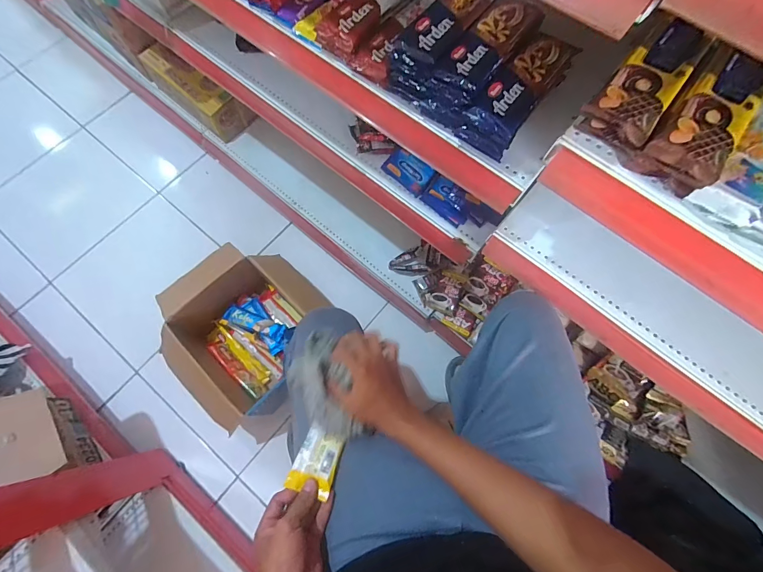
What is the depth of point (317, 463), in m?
0.43
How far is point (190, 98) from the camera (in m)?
0.99
